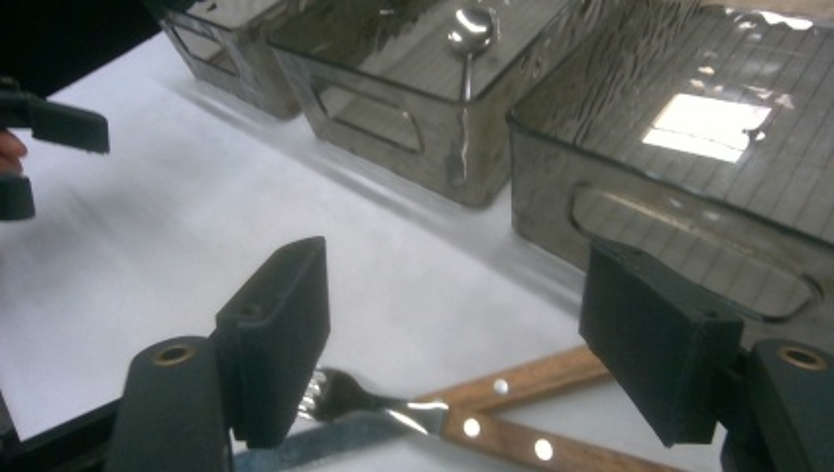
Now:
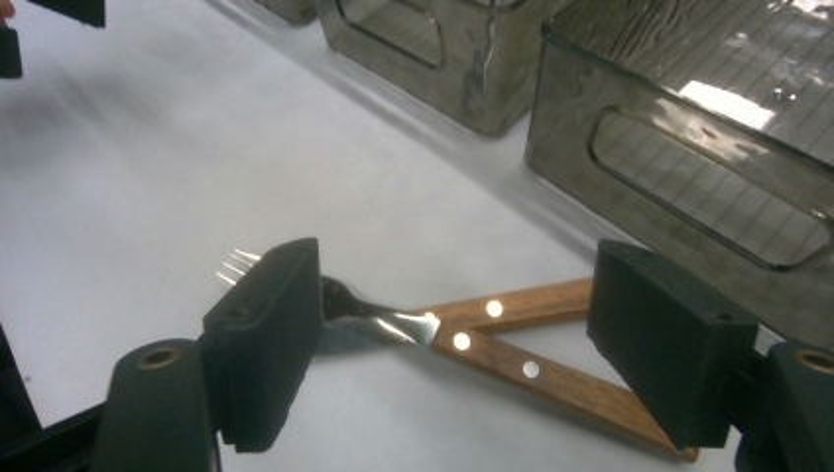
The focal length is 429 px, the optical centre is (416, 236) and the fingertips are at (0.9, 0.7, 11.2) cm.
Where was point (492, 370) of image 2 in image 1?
[505, 455]
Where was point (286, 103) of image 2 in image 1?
[281, 196]
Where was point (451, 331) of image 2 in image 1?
[460, 417]
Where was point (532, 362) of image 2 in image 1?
[543, 441]
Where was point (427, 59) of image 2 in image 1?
[408, 146]
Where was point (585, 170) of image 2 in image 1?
[570, 235]
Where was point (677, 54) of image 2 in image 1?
[642, 107]
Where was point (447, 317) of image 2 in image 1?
[455, 401]
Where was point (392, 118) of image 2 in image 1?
[382, 200]
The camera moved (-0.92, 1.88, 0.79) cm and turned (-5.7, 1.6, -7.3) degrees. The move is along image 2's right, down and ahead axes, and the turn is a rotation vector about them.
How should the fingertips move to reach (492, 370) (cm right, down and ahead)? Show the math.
Match in image 1: (505, 455)
Lens distortion: small
Corrected for the turn = (505, 455) rotated by (5.7, -1.6, 7.3) degrees = (464, 411)
Parallax in y = 411 - 370 = 41 px
Pixels from centre = 411 - 236 = 175 px
Depth = (focal length * move down - pixels from centre * move ahead) / parallax = (429 * 1.88 - 175 * 0.79) / 41 = (806.52 - 138.25) / 41 = 668.27 / 41 = 16.3 cm
Right of the camera = (x - centre x) * depth / focal length = (492 - 416) * 16.3 / 429 = 2.9 cm
Down from the camera = (y - centre y) * depth / focal length = (370 - 236) * 16.3 / 429 = 5.1 cm
Offset = (right, down, depth) - fingertips = (2.9, 5.1, 16.3) - (0.9, 0.7, 11.2) = (2.0, 4.4, 5.1) cm
Between the fingers? no
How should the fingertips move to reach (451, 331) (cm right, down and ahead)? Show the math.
Match in image 1: (460, 417)
Lens distortion: small
Corrected for the turn = (460, 417) rotated by (5.7, -1.6, 7.3) degrees = (427, 372)
Parallax in y = 372 - 331 = 41 px
Pixels from centre = 372 - 236 = 136 px
Depth = (focal length * move down - pixels from centre * move ahead) / parallax = (429 * 1.88 - 136 * 0.79) / 41 = (806.52 - 107.44) / 41 = 699.08 / 41 = 17.1 cm
Right of the camera = (x - centre x) * depth / focal length = (451 - 416) * 17.1 / 429 = 1.4 cm
Down from the camera = (y - centre y) * depth / focal length = (331 - 236) * 17.1 / 429 = 3.8 cm
Offset = (right, down, depth) - fingertips = (1.4, 3.8, 17.1) - (0.9, 0.7, 11.2) = (0.5, 3.1, 5.9) cm
Between the fingers? no
